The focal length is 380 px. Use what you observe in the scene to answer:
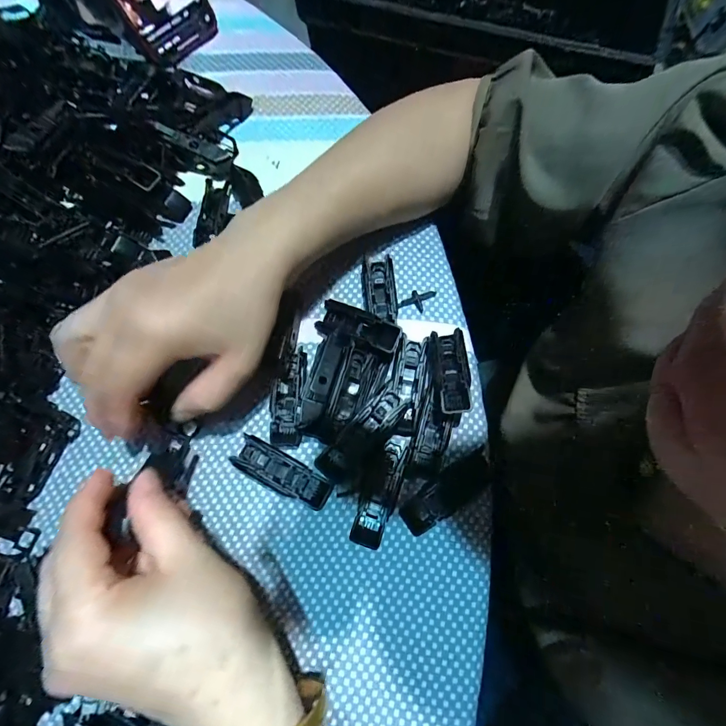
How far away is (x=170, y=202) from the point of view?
1.012 ft

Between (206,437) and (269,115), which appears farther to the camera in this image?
(269,115)

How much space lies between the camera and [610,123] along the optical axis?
20.7cm

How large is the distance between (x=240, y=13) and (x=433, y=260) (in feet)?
1.082

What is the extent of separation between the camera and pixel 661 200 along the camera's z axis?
0.184 metres

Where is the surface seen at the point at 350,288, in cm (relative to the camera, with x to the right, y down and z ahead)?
(-0.9, -5.5, 28.8)

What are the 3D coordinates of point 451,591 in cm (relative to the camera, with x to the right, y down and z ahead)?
(5.4, 13.8, 22.7)

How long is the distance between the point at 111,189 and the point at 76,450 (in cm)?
19.8

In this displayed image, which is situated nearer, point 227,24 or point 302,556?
point 302,556

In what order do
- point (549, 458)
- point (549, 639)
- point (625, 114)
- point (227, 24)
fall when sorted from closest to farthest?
point (625, 114), point (549, 639), point (549, 458), point (227, 24)

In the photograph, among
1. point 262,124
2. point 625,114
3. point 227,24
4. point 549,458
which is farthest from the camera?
point 227,24

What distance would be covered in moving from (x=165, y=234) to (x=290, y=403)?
0.173 meters

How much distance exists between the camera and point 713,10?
45.16 inches

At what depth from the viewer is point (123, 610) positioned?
144mm

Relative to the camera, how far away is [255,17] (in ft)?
1.260

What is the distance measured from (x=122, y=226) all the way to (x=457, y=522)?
0.328 meters

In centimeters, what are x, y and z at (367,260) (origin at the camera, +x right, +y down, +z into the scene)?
(0.4, -7.8, 29.2)

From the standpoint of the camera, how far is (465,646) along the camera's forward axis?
21.8cm

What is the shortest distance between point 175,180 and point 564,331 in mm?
329

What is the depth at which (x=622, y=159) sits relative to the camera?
20.7 centimetres

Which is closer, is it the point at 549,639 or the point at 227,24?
the point at 549,639

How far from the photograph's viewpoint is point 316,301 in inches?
11.21

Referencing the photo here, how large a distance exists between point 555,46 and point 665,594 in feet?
2.295
